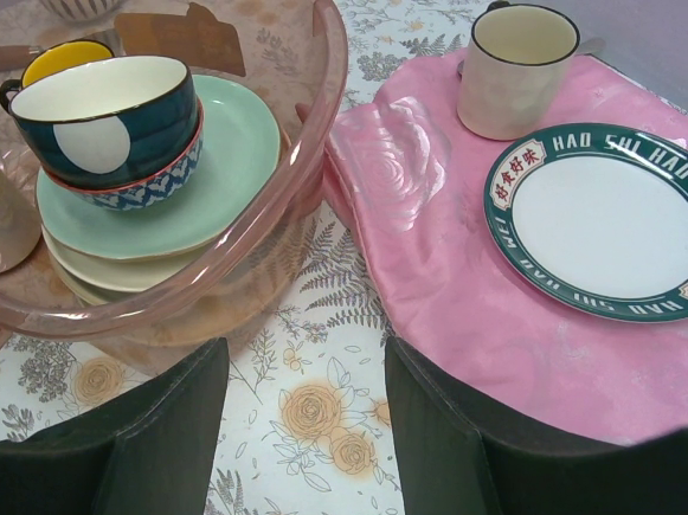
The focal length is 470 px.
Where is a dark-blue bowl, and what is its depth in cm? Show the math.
Location: (104, 123)
Edges: (33, 148), (194, 94)
Size in the image = √((194 - 33)² + (148 - 94)²) = 170 px
Actual size ≈ 10.3 cm
Depth = focal length · actual size / size in the image = 470 · 10.3 / 170 = 28.5 cm
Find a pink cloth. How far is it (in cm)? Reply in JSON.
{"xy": [597, 378], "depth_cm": 32.8}
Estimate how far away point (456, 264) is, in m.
0.36
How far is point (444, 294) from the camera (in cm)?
35.1
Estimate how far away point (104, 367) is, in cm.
37.1
